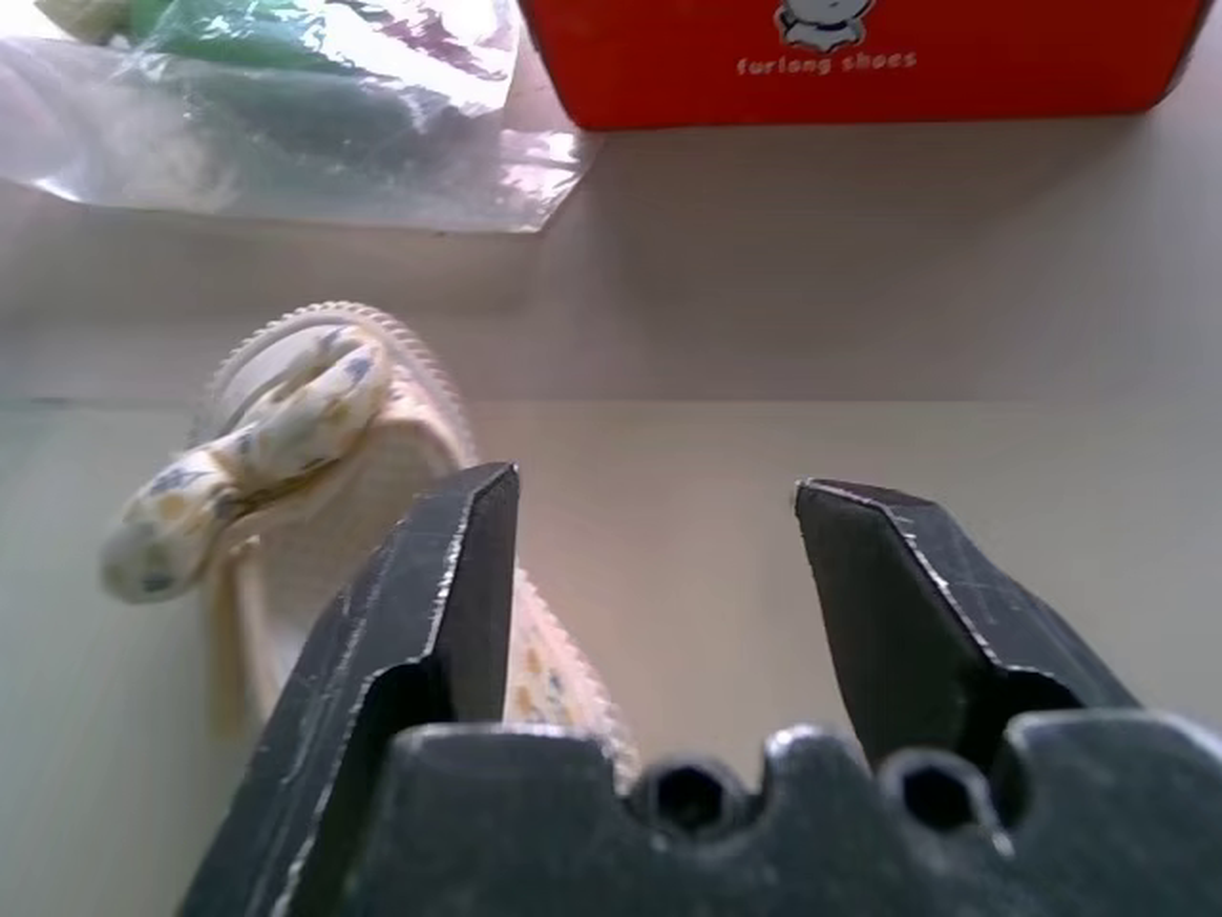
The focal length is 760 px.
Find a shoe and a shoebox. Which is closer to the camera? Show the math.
Shoe: at (329, 419), depth ≈ 14.4 cm
Shoebox: at (940, 62), depth ≈ 22.0 cm
Comparison: 14.4 < 22.0
Answer: shoe
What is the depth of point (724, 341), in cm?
22.3
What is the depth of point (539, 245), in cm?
26.2
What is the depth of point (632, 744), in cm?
16.1
